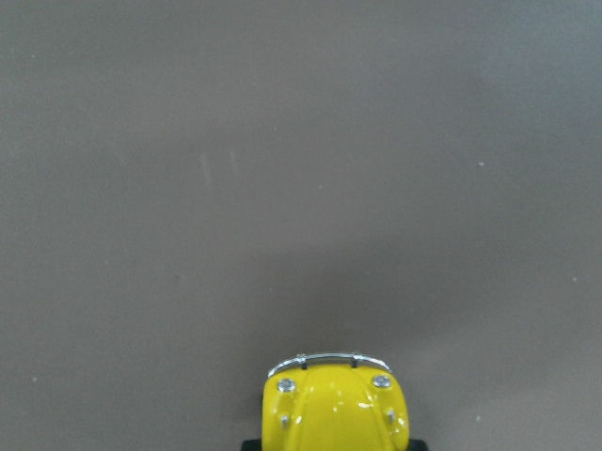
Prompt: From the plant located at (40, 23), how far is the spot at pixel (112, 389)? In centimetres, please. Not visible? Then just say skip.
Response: skip

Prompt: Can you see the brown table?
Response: yes

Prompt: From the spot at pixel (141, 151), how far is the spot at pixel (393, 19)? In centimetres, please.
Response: 13.6 cm

